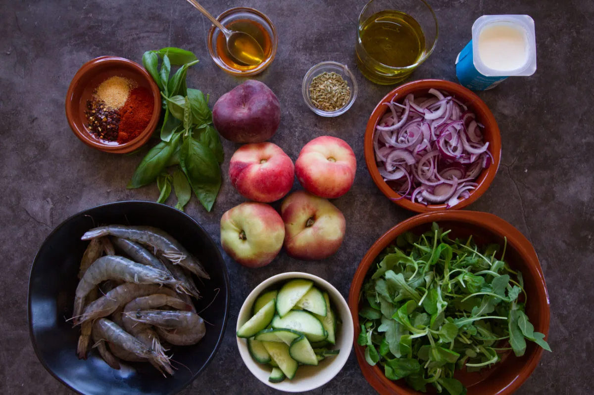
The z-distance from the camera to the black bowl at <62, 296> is five hundred eighty-two millimetres.
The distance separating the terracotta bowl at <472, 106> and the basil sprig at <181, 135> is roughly three hundred thirty-one millimetres.
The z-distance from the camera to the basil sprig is six hundred twenty-four millimetres.
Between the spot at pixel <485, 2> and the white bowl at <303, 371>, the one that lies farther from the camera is the spot at pixel <485, 2>.
